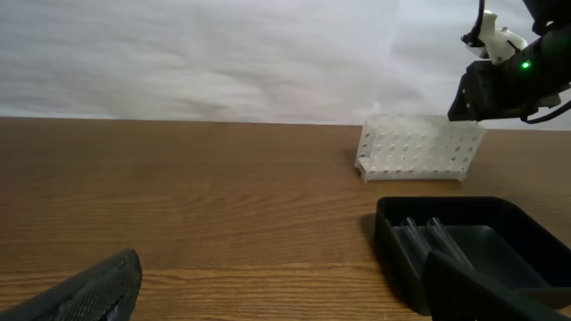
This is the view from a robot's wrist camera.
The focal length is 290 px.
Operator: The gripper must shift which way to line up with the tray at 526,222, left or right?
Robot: right
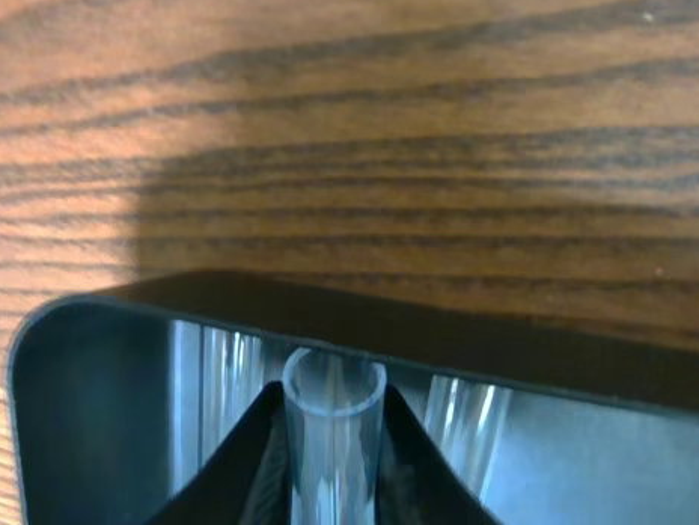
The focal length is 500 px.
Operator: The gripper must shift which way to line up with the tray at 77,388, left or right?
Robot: left
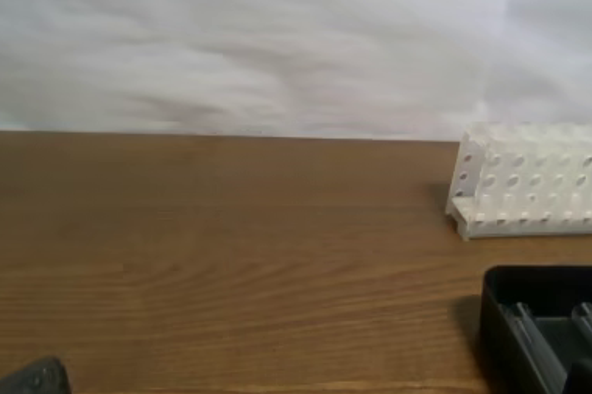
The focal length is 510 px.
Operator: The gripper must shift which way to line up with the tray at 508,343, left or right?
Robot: right
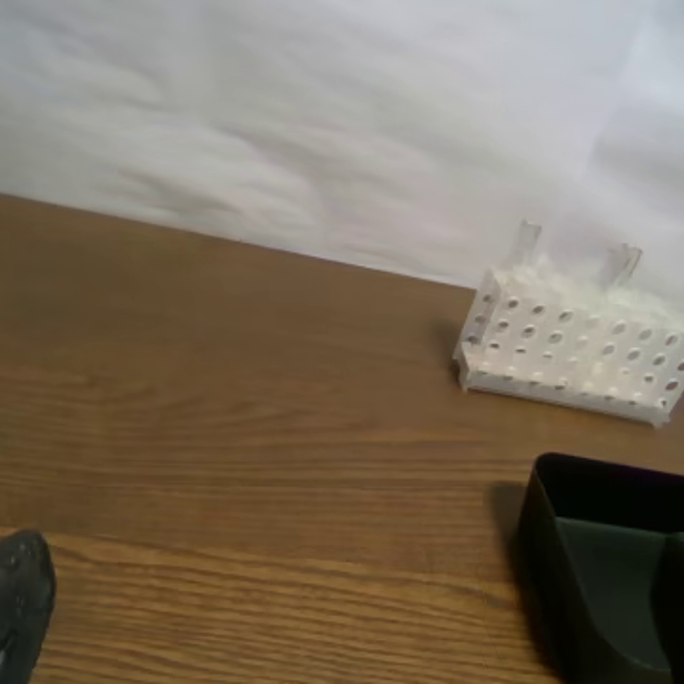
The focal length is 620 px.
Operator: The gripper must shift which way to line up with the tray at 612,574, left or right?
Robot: right
